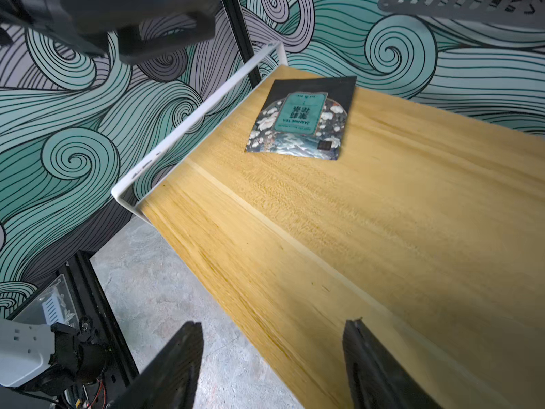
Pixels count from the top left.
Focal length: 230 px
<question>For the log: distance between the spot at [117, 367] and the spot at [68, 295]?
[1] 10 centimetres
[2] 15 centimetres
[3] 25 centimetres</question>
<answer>[3] 25 centimetres</answer>
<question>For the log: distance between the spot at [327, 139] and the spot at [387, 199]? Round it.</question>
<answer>6 centimetres.</answer>
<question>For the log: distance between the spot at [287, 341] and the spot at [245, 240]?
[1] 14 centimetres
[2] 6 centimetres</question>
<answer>[2] 6 centimetres</answer>
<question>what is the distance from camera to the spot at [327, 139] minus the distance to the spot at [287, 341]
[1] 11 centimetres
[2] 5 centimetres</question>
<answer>[2] 5 centimetres</answer>
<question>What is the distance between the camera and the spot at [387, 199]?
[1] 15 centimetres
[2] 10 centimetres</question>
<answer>[1] 15 centimetres</answer>
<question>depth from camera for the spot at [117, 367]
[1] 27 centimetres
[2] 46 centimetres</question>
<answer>[2] 46 centimetres</answer>
